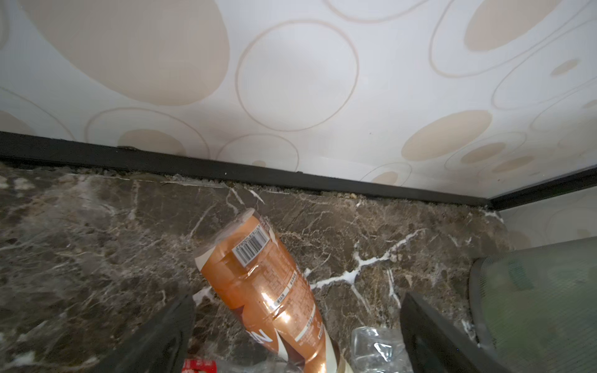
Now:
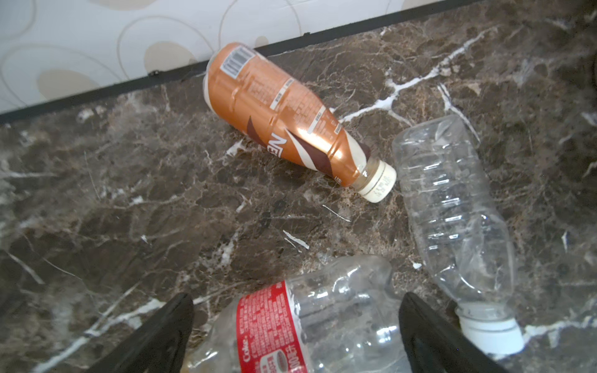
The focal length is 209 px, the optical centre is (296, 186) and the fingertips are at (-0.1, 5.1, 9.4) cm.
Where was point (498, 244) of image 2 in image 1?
out of view
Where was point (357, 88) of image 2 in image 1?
[331, 253]
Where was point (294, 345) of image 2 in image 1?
out of view
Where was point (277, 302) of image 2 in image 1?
out of view
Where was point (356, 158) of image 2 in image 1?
[329, 365]
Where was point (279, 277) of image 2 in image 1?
out of view
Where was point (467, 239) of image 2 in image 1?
out of view
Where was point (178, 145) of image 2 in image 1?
[128, 273]
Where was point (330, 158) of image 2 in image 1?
[306, 363]
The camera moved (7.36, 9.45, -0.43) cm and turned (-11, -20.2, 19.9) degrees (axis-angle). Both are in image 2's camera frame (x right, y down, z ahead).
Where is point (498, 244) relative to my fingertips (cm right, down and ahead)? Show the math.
Match in image 1: out of view, so can't triangulate
Depth by eye ≈ 14.3 cm
Right of the camera ≈ 13.9 cm
Down from the camera ≈ 3.7 cm
Offset = (right, down, depth) - fingertips = (13.9, 3.7, 14.3) - (-0.1, 5.1, 9.4) = (14.0, -1.4, 4.9) cm
Is that point where the fingertips would close? no
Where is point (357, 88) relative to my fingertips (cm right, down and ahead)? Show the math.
Match in image 1: (331, 253)
Lens distortion: small, but non-square pixels can throw off triangulation
Depth by eye ≈ 22.5 cm
Right of the camera ≈ 6.6 cm
Down from the camera ≈ -9.8 cm
Offset = (right, down, depth) - fingertips = (6.6, -9.8, 22.5) - (-0.1, 5.1, 9.4) = (6.7, -14.9, 13.1) cm
Is that point where the fingertips would close? no
